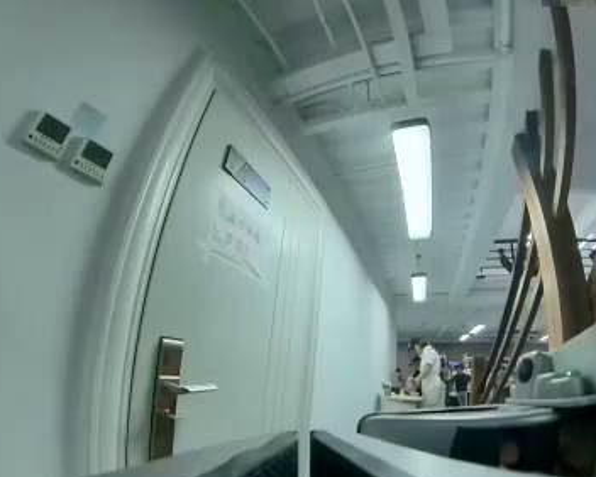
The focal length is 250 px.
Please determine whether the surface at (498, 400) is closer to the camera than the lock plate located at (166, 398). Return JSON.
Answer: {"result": false}
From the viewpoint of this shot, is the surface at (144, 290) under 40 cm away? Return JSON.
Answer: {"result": false}
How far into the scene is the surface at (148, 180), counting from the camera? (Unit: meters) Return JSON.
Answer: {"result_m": 0.592}
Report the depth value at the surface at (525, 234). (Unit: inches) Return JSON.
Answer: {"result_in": 50.7}
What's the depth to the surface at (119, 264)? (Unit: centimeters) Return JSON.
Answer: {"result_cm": 48.6}
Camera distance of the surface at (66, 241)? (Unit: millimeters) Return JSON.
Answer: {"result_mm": 415}
